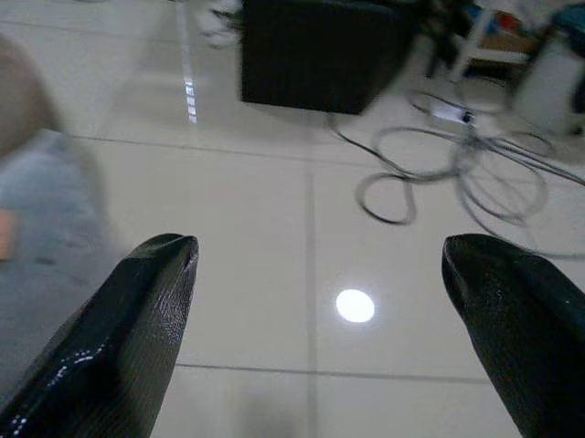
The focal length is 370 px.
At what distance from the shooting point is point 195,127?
0.990m

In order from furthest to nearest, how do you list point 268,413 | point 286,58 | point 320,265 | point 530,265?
point 286,58
point 320,265
point 268,413
point 530,265

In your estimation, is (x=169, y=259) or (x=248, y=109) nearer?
(x=169, y=259)

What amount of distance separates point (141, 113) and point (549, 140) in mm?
1196

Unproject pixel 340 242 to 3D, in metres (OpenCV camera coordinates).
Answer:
(0.109, 0.058, 0.819)

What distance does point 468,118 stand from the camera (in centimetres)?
108.9

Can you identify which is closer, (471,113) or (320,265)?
(320,265)

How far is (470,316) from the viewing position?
89mm

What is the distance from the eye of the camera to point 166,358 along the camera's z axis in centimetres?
8.0

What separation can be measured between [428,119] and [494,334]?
3.815ft

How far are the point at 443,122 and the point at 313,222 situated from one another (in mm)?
553

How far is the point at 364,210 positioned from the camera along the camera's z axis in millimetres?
878

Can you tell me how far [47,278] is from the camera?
392 mm

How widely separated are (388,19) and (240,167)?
498 mm

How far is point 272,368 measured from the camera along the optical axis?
2.101 ft

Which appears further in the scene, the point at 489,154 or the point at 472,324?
the point at 489,154

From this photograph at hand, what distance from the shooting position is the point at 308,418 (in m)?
0.598

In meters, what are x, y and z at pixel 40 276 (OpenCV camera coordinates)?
(-0.258, 0.062, 0.384)

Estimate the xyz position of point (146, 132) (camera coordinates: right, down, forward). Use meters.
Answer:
(-0.372, -0.215, 0.958)

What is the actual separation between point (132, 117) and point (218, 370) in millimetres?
705

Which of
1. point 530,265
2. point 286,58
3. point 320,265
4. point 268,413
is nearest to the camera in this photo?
point 530,265

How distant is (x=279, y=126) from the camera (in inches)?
40.57

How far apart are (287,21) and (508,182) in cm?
70.6
